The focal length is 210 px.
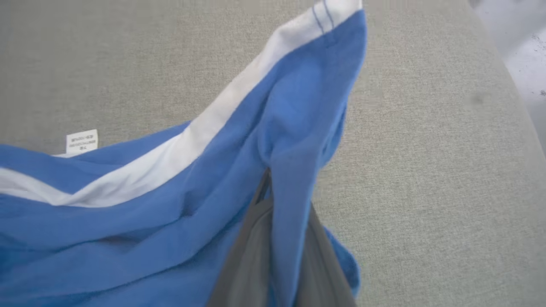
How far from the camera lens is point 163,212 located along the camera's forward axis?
0.428 ft

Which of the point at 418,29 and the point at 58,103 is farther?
the point at 418,29

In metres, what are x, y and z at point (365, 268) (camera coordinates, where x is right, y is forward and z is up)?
(0.064, 0.144, -0.080)

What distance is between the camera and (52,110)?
0.559 feet

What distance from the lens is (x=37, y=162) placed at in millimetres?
140

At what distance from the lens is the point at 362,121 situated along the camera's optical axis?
17.5 centimetres

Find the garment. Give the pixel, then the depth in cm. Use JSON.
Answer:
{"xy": [127, 221], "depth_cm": 13.0}

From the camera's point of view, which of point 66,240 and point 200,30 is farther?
point 200,30

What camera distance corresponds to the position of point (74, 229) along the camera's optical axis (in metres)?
0.13

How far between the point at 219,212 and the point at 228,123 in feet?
0.17

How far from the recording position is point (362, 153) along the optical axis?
0.548 ft

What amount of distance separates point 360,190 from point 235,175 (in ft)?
0.32

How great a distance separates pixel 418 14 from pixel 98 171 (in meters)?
0.34

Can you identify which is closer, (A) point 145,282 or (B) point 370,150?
(A) point 145,282

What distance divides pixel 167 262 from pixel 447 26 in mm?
340

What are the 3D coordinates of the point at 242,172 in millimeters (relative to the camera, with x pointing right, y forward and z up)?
(-16, 112, -10)

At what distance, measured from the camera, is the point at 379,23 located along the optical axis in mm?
213

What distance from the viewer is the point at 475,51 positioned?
8.35 inches
